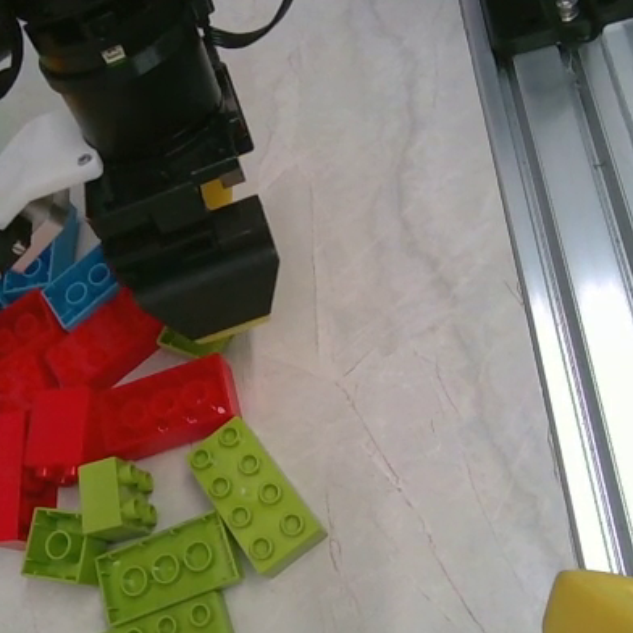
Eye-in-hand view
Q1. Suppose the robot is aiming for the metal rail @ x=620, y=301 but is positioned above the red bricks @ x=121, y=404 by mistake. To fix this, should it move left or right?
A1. Right.

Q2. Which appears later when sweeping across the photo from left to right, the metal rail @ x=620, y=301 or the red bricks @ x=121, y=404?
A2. The metal rail.

